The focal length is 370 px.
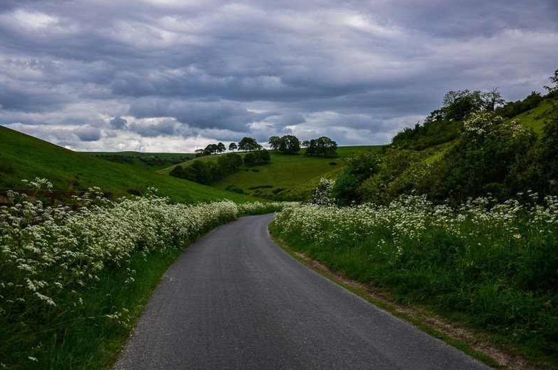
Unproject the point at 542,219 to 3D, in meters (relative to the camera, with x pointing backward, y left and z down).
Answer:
(-10.13, -7.12, 0.95)

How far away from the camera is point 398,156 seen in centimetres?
2979

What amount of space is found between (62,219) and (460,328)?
11.2 meters

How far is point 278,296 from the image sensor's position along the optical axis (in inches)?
389

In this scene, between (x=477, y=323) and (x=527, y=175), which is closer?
(x=477, y=323)

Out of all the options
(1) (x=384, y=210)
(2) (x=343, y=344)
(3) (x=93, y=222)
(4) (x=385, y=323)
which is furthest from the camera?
(1) (x=384, y=210)

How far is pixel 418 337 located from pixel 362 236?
8.38 m

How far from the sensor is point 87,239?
985cm

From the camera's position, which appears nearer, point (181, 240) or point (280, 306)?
point (280, 306)

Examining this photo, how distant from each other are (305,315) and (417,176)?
17.0 meters

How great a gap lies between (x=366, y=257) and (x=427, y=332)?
5550 millimetres

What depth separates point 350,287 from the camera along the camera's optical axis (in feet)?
36.3

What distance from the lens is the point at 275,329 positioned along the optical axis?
7351mm

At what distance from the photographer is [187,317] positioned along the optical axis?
8244 mm

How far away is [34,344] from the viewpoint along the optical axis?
573 cm

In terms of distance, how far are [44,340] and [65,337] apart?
298 mm

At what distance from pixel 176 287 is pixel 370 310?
575 cm

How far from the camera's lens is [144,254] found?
1356 cm

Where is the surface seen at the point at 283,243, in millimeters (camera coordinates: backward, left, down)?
(-22765, -301, 3583)

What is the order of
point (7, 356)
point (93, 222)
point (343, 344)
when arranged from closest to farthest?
1. point (7, 356)
2. point (343, 344)
3. point (93, 222)

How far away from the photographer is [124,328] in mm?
7409

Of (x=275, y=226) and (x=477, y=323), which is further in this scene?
(x=275, y=226)

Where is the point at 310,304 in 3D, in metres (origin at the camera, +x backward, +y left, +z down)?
(-9.10, -0.77, 2.91)
